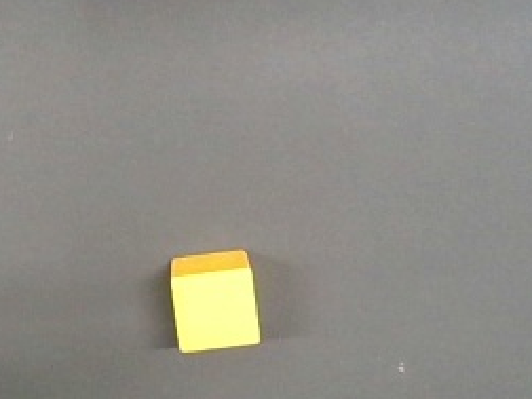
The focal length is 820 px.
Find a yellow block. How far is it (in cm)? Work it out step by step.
Location: (212, 281)
Edge pixels: (209, 255), (220, 347)
Apparent size = sqrt((220 - 209)^2 + (347 - 255)^2) = 93 px
Real size: about 5.9 cm
Depth = focal length * real size / apparent size = 820 * 5.9 / 93 = 52.0 cm
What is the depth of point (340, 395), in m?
0.567
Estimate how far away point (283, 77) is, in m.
0.532
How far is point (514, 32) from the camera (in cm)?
52.6
